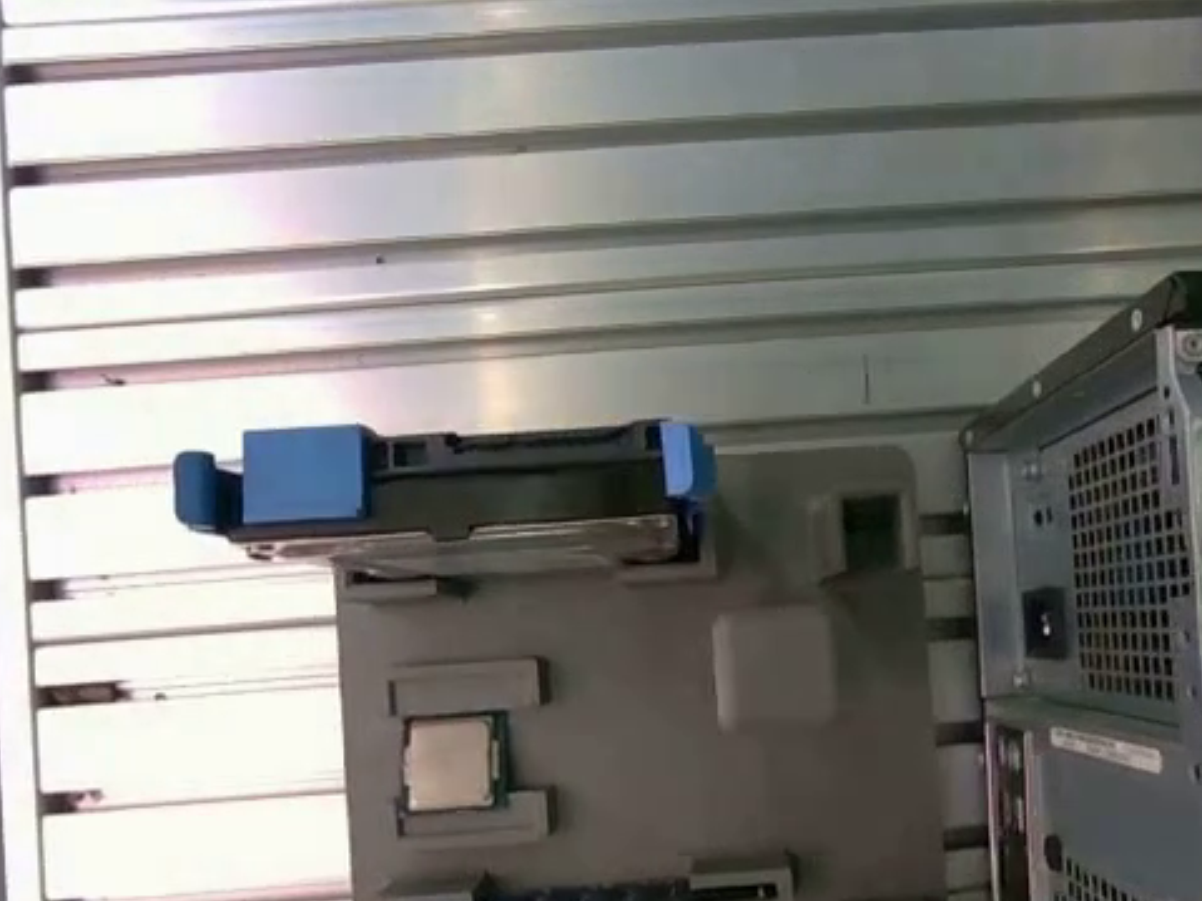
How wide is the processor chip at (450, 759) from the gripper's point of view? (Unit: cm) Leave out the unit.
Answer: 4
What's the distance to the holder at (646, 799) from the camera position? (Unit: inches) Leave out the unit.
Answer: 14
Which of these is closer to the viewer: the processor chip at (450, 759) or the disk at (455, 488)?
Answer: disk
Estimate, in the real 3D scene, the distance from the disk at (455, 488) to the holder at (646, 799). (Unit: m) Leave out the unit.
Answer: 0.18
